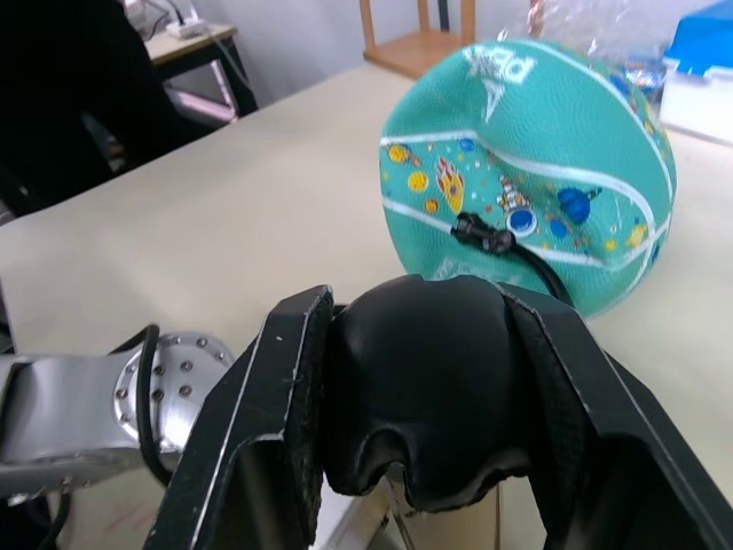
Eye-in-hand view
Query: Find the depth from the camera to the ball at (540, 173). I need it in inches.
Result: ~9.4 inches
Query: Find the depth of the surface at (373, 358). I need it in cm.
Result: ~7.3 centimeters
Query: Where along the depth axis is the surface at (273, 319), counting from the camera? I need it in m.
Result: ~0.077 meters
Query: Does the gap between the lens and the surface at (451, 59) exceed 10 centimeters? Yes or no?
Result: yes
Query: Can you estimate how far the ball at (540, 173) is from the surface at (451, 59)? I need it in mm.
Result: ~89 millimeters
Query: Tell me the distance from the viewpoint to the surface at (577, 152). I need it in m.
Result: ~0.223 meters
